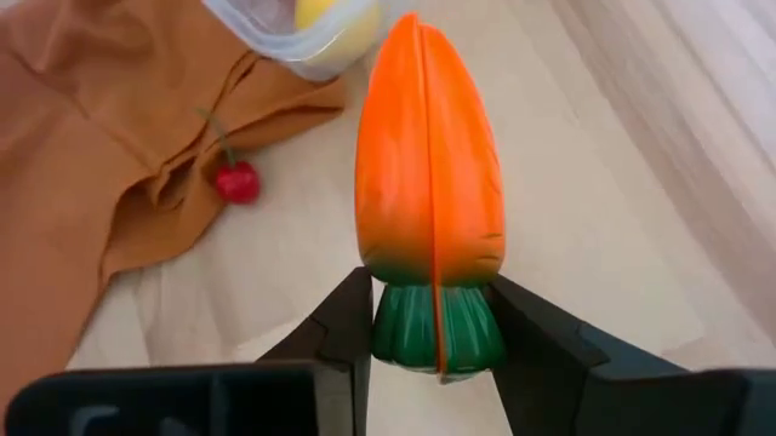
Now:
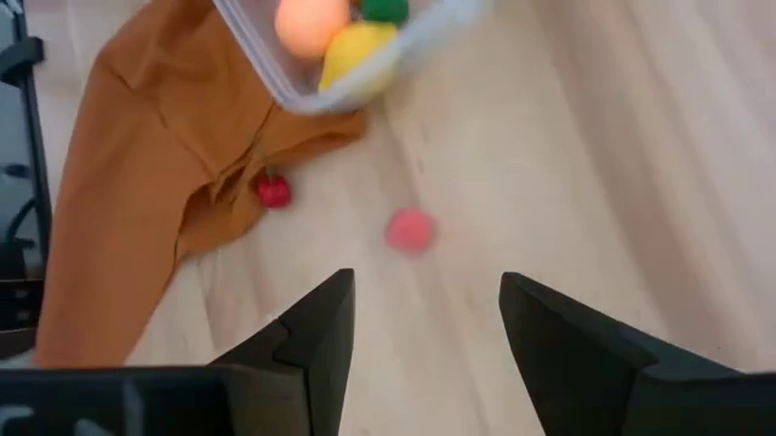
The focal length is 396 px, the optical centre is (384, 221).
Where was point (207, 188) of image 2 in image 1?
[146, 185]
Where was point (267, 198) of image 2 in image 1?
[229, 188]
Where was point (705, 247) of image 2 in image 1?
[758, 200]
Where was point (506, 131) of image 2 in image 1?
[515, 92]
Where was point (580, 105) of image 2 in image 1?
[593, 60]
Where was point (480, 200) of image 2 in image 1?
hidden
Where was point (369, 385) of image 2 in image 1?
[380, 420]
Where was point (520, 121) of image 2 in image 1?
[530, 81]
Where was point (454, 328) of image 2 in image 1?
hidden
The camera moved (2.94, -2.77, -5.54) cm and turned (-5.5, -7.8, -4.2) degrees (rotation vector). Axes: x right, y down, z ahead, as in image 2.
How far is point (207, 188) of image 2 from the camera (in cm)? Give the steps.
In image 1: (146, 185)
Lens distortion: small
With the camera's turn undone = (146, 185) rotated by (5.5, 7.8, 4.2) degrees = (216, 135)
Disparity in y = 135 - 188 = -53 px
Pixels from centre = 135 - 221 = -86 px
Depth = (focal length * move down - pixels from centre * move ahead) / disparity = (396 * (-2.77) - (-86) * (-5.54)) / (-53) = (-1096.92 - 476.44) / (-53) = -1573.36 / (-53) = 29.7 cm
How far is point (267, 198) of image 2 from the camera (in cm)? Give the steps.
In image 1: (229, 188)
Lens distortion: small
With the camera's turn undone = (229, 188) rotated by (5.5, 7.8, 4.2) degrees = (291, 142)
Disparity in y = 142 - 198 = -56 px
Pixels from centre = 142 - 221 = -79 px
Depth = (focal length * move down - pixels from centre * move ahead) / disparity = (396 * (-2.77) - (-79) * (-5.54)) / (-56) = (-1096.92 - 437.66) / (-56) = -1534.58 / (-56) = 27.4 cm
